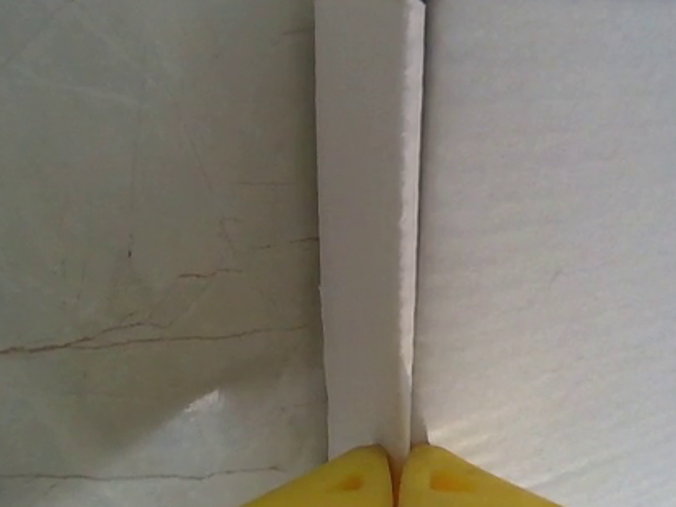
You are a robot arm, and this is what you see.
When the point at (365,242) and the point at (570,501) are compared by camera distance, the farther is the point at (570,501).
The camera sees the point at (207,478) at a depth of 10.6 cm.
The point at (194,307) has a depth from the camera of 9.5 cm.
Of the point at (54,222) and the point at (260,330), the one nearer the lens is the point at (54,222).
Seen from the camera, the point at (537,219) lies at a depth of 8.8 cm.
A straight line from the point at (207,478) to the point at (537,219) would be 6.6 cm long.
